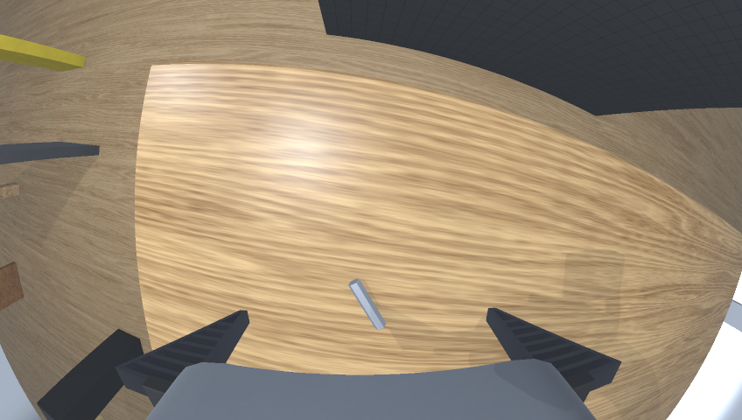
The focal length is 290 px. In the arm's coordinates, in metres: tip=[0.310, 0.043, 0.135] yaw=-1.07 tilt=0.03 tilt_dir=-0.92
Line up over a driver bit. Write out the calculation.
Driver bit: pixel (367, 304)
Going straight down, the gripper lands at: (363, 258)
Error right in the picture ≈ 0.002 m
Error up in the picture ≈ -0.031 m
Picture right, in the arm's axes = (cos(yaw), sin(yaw)) = (cos(-1.07), sin(-1.07)) = (0.480, -0.877)
Picture up, in the arm's axes = (-sin(yaw), cos(yaw)) = (0.877, 0.480)
Move = error right × picture right + error up × picture up = 0.002 × (0.480, -0.877) + (-0.031) × (0.877, 0.480) = (-0.026, -0.017) m
Goal = tip + move = (0.310, 0.043) + (-0.026, -0.017) = (0.284, 0.026) m
Length of the move = √((-0.026)² + (-0.017)²) = 0.031 m
Lined up before moving (within 0.02 m)? 0.031 ≥ 0.02, so no
